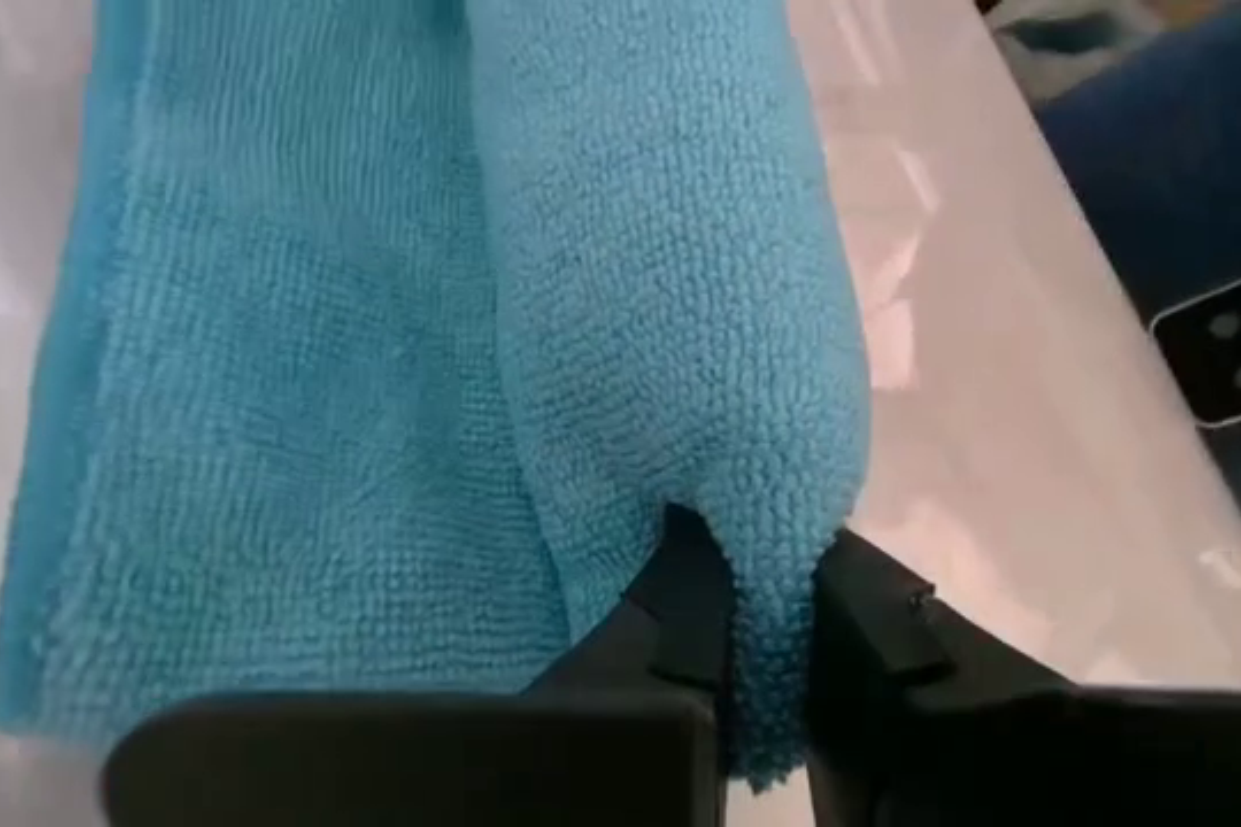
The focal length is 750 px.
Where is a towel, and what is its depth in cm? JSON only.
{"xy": [453, 325], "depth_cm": 13.0}
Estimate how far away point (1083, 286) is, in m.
0.256
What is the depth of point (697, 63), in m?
0.111
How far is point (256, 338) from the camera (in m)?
0.111
